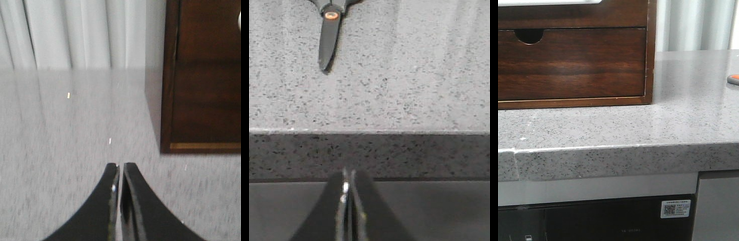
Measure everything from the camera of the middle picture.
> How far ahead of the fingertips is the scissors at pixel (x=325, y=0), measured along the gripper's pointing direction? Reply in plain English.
Around 25.7 cm to go.
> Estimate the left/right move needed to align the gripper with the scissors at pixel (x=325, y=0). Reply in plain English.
Best guess: 1.9 cm to the left.
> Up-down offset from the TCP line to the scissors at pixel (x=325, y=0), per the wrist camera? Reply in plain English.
Looks like 3.5 cm up.
